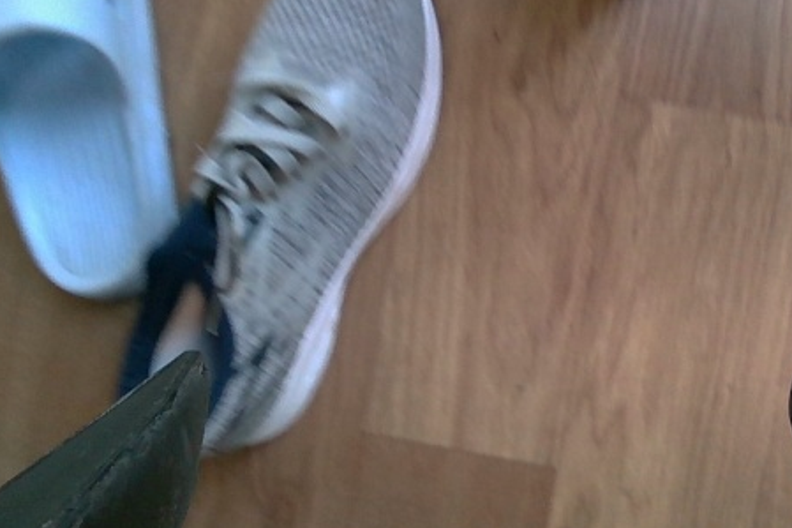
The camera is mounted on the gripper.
Straight-line range from the fingertips to the white slide sandal at [83, 30]: 0.32 meters.
